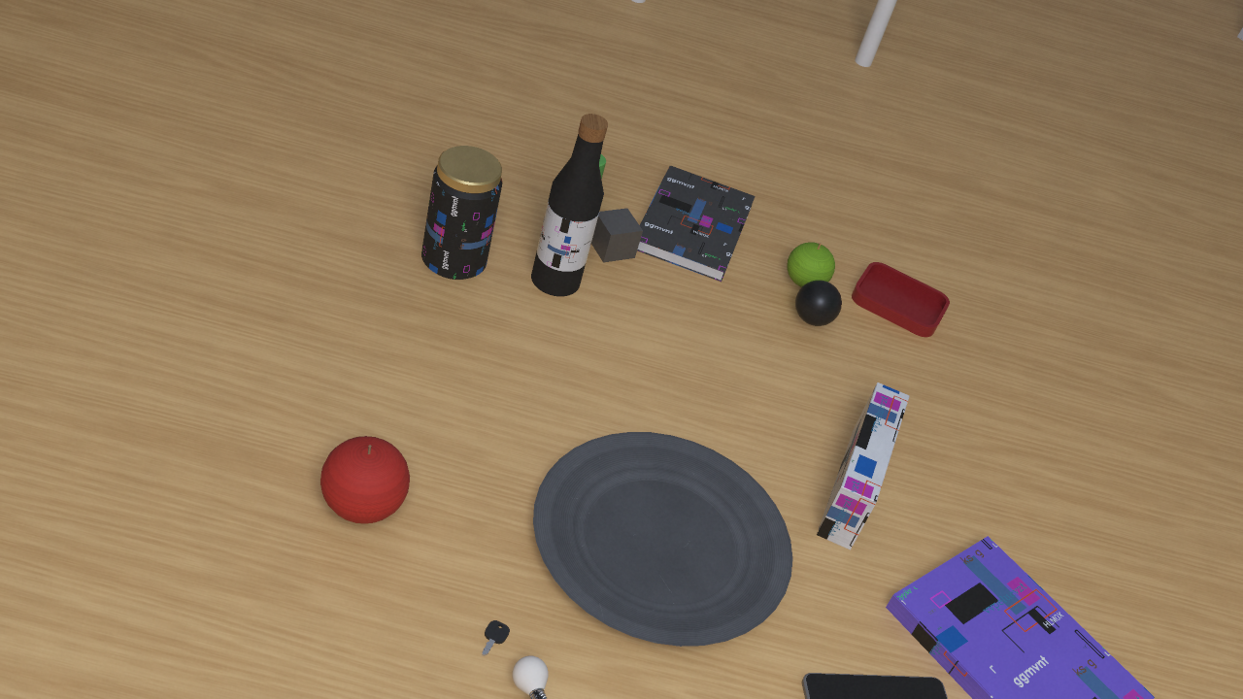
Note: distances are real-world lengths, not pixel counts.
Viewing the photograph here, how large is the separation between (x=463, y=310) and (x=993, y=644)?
0.678 m

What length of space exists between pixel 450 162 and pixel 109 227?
39.3 cm

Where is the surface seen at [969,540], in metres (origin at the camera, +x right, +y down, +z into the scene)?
(0.377, 0.207, 1.431)

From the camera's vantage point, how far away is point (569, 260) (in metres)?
1.532

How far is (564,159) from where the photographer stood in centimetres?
177.0

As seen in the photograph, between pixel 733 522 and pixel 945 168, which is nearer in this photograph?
pixel 733 522

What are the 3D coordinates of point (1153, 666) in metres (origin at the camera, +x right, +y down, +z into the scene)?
(0.548, 0.327, 1.361)

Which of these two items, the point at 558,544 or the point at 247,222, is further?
the point at 247,222

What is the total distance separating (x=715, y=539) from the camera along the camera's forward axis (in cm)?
134.9

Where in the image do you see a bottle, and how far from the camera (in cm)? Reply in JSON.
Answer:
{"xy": [571, 214], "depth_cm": 148.4}

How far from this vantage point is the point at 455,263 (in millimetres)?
1526

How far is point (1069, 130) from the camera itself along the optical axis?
6.985ft

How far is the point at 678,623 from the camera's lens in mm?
1254

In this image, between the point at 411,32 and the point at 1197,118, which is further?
the point at 1197,118

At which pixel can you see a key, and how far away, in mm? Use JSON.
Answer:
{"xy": [495, 635], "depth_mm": 1210}

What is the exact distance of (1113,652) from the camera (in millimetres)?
1362

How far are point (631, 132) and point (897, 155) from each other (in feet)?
1.348

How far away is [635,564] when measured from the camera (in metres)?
1.303

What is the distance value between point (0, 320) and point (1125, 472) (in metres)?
1.264
